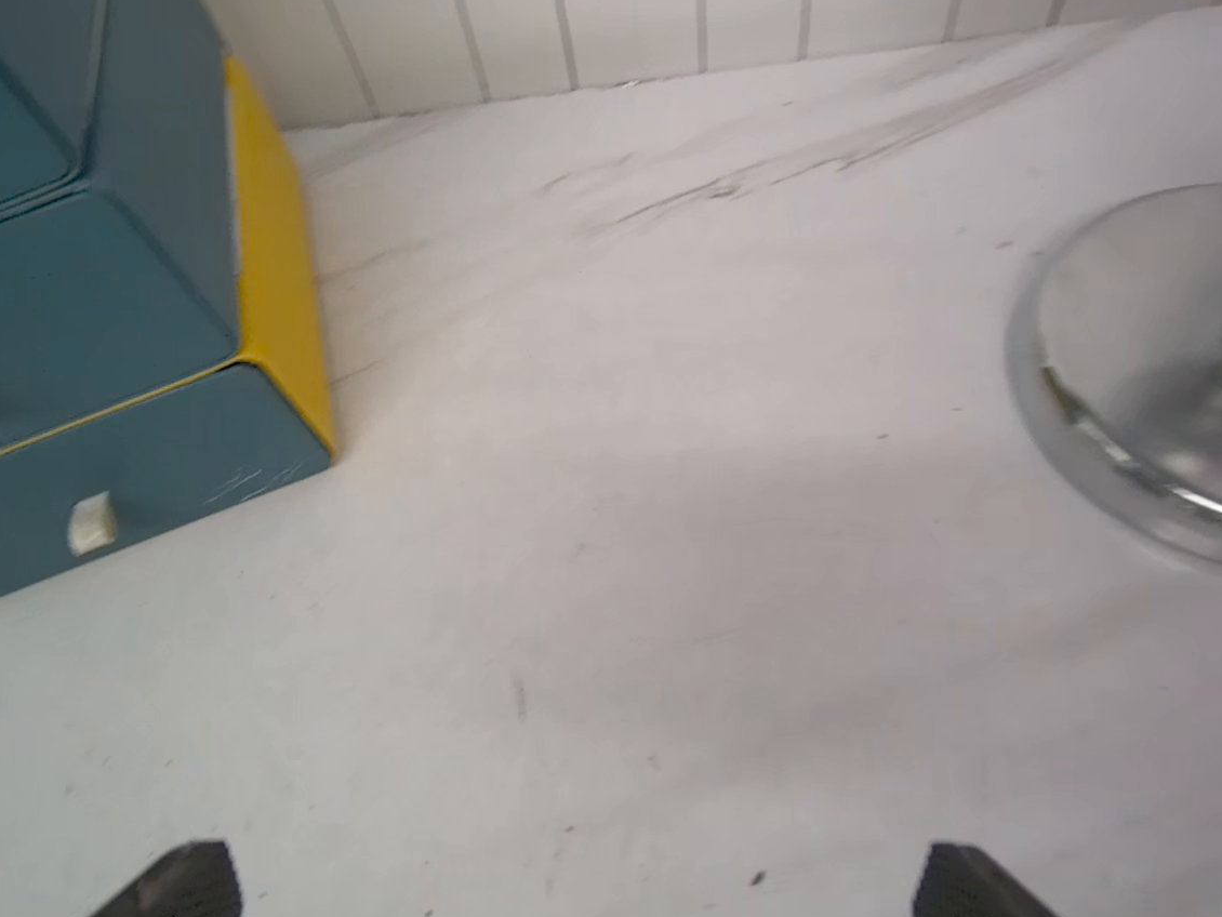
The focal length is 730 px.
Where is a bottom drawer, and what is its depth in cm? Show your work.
Pixel: (217, 440)
Edges: (45, 436), (93, 559)
Size in pixels = √((93 - 45)² + (559 - 436)²) = 132 px
Real size ≈ 4.8 cm
Distance from the camera = focal length × real size / size in pixels = 730 × 4.8 / 132 = 26.5 cm
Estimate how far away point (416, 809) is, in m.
0.255
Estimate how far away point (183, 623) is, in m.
0.310
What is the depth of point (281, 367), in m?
0.291
